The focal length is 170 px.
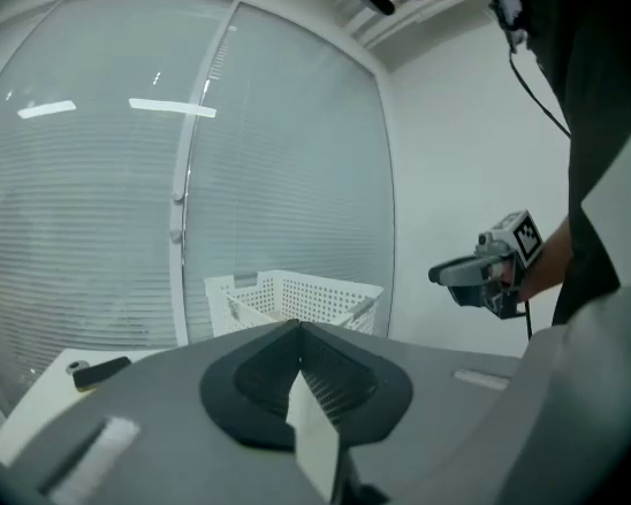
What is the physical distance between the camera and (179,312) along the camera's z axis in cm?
40.4

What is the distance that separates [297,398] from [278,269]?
434 millimetres

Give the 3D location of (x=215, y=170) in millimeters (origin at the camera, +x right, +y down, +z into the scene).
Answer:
(-302, -248, 444)

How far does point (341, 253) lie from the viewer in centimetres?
78.9

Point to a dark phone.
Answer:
(105, 372)

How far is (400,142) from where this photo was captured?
103.7 centimetres

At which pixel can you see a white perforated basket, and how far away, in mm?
[296, 296], 527 mm

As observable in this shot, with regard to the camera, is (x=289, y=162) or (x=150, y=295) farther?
(x=289, y=162)

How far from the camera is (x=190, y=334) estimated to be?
16.81 inches

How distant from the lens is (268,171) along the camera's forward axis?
553mm

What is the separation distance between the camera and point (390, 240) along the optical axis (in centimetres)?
106.6

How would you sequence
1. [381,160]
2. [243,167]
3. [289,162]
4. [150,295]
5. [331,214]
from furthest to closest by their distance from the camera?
1. [381,160]
2. [331,214]
3. [289,162]
4. [243,167]
5. [150,295]

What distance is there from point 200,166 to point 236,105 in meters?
0.28

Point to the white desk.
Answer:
[38,413]

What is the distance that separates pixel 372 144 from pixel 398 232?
58.7 centimetres

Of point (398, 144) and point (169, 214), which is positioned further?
point (398, 144)

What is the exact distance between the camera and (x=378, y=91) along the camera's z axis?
1.04 metres

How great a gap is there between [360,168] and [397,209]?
0.41 metres

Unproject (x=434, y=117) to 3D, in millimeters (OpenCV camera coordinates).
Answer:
(859, -912, 892)

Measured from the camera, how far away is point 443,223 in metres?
0.93
